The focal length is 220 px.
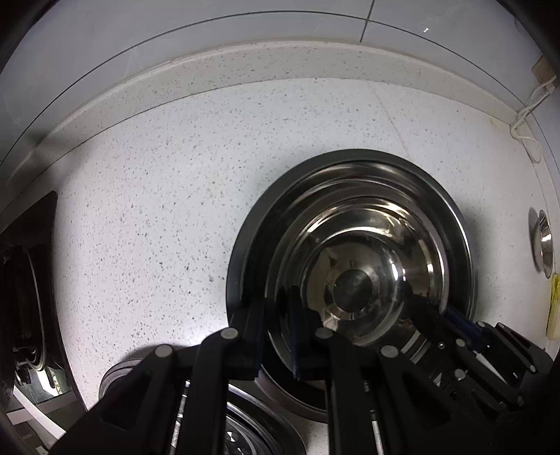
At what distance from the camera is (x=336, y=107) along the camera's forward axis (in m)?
0.18

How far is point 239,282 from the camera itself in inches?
4.84

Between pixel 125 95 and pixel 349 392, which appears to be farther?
pixel 125 95

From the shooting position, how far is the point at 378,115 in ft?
0.58

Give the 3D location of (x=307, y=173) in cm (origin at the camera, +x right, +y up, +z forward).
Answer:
(2.0, 4.2, 13.8)

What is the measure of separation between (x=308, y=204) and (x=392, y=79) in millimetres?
218

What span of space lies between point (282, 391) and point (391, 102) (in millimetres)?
287

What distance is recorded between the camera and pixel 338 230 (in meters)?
0.15

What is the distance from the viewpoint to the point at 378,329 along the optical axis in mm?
143

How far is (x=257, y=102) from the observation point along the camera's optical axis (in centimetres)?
17.4

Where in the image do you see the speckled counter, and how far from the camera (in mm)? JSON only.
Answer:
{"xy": [147, 196], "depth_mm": 158}

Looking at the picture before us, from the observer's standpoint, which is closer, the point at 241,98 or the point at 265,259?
the point at 265,259

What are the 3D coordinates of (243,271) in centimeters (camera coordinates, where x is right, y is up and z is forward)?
(-2.0, -2.1, 12.4)

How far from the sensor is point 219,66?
0.501 ft

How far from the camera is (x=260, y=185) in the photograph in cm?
15.8

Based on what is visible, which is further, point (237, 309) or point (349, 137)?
point (349, 137)

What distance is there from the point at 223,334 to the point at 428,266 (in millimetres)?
162

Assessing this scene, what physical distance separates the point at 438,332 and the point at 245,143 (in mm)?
212
